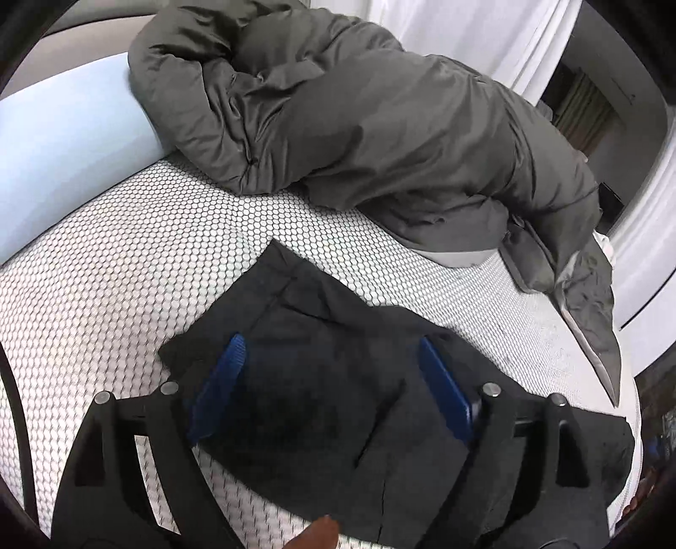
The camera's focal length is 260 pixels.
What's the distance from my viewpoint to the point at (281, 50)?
About 31.0 centimeters.
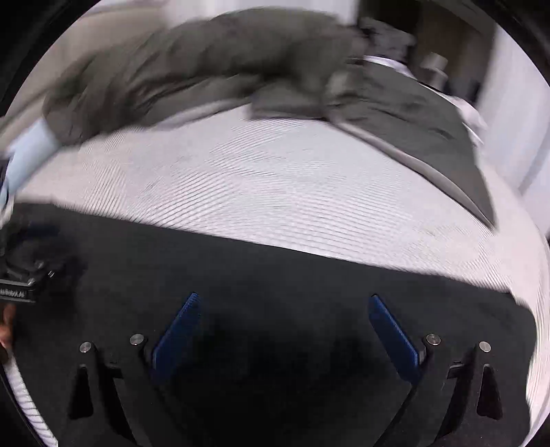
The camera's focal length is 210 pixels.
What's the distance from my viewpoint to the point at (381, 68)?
About 49.7 centimeters.
